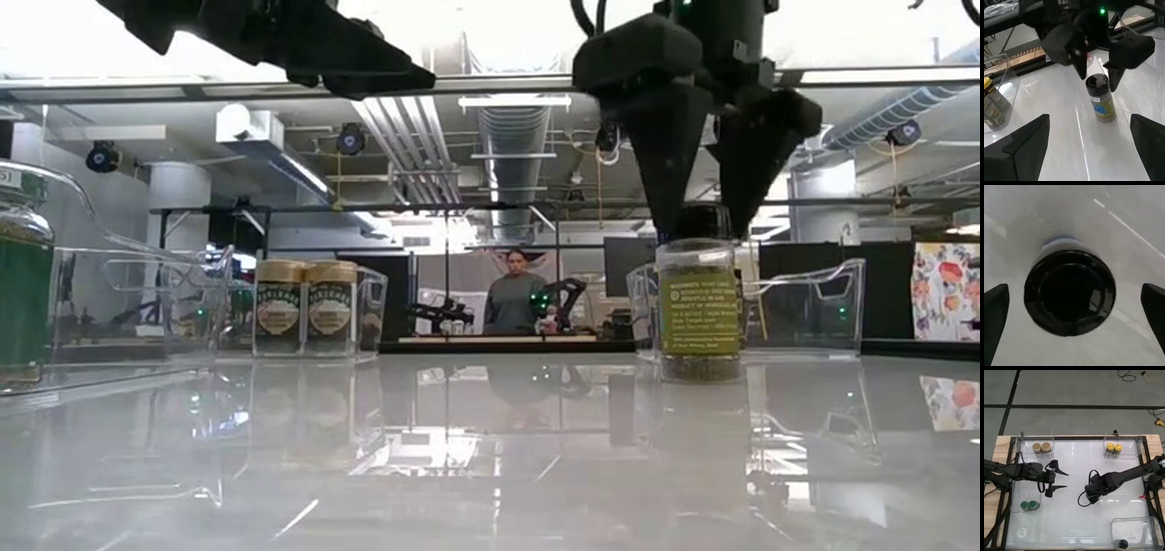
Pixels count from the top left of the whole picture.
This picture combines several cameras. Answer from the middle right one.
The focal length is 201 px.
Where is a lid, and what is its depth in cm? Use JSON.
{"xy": [1069, 292], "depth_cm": 9.4}
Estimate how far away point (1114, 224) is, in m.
0.195
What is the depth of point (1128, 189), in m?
0.188
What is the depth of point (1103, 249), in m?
0.200
